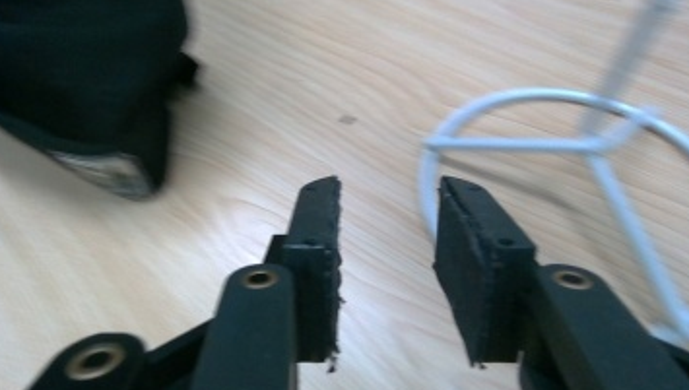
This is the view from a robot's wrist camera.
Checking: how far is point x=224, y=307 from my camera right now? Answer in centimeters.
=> 6.3 cm
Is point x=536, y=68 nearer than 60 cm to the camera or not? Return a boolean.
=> true
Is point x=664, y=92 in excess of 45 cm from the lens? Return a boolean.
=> false
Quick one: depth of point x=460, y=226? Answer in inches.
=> 3.4 in
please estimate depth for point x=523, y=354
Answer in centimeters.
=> 7.5 cm
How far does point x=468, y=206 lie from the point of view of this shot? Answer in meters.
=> 0.089 m
